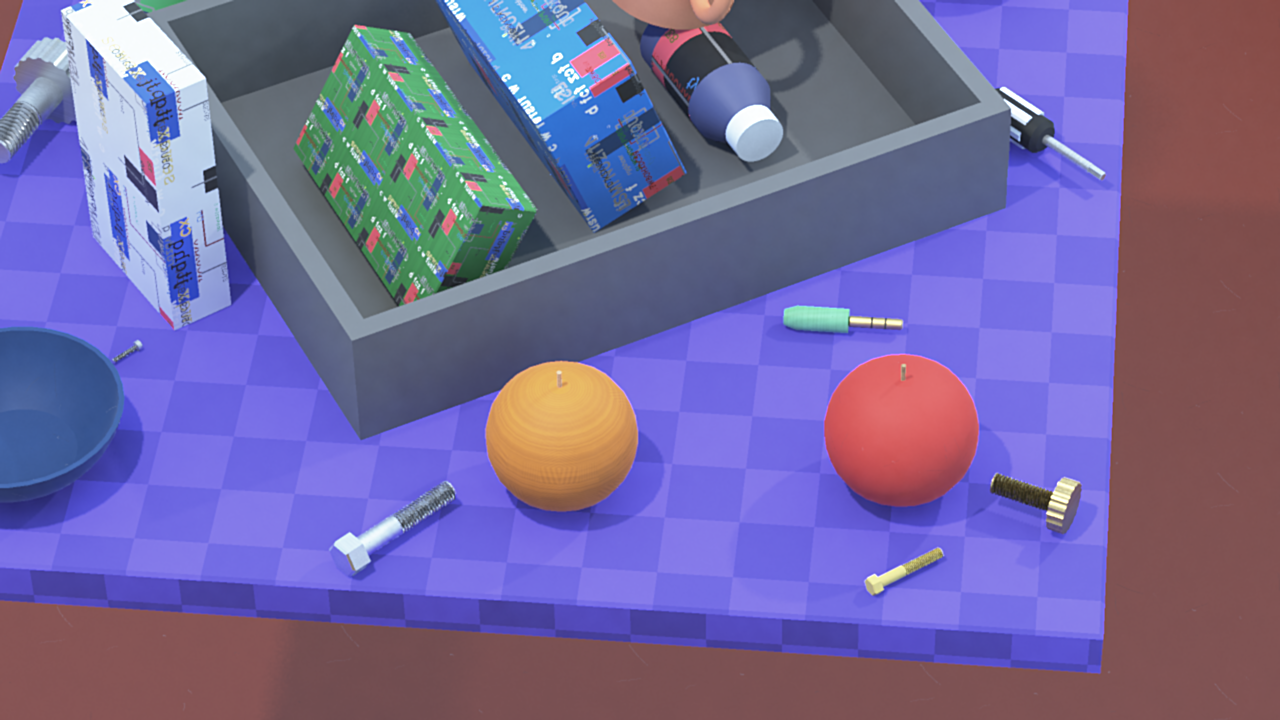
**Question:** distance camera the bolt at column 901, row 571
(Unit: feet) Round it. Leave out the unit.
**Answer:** 7

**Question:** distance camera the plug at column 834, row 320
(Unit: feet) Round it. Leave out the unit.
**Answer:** 8

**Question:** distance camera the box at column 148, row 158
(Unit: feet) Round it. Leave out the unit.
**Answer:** 8

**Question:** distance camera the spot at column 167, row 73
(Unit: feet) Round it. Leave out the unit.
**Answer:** 8

